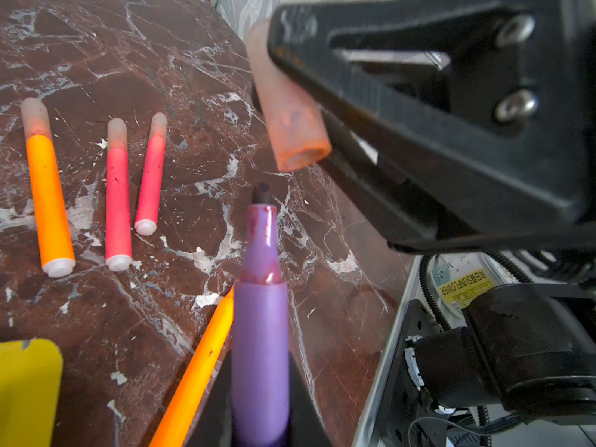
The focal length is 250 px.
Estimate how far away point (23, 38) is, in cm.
23.4
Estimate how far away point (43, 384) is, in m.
0.11
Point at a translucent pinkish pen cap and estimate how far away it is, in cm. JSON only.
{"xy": [36, 122], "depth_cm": 18.3}
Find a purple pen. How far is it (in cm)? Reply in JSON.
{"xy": [260, 329], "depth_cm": 6.1}
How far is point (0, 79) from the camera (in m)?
0.20
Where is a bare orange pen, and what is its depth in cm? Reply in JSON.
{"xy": [49, 203], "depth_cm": 16.1}
